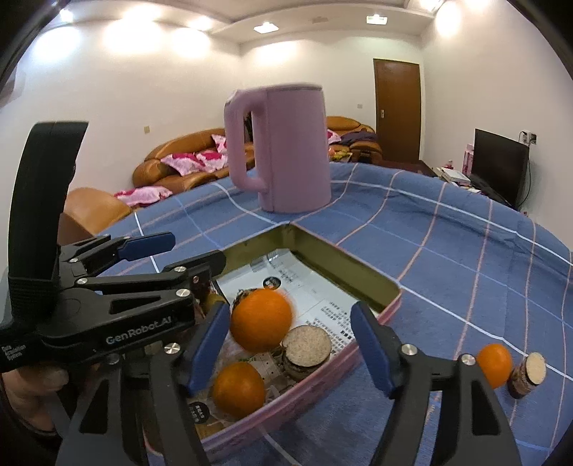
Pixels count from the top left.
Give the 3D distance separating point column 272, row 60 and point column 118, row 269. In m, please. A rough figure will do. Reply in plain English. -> They're about 4.7 m apart.
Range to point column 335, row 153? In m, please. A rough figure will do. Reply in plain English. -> Approximately 2.0 m.
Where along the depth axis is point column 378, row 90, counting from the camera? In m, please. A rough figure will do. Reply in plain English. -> 3.0 m from the camera.
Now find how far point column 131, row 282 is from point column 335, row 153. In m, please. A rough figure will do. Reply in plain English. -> Straight line: 2.2 m.
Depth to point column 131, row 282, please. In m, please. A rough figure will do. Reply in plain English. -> The depth is 0.1 m.
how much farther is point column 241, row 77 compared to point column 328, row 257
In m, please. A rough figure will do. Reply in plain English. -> Point column 241, row 77 is farther by 3.2 m.
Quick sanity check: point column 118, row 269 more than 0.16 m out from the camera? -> yes
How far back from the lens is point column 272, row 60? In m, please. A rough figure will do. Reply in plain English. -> I'd say 3.2 m.
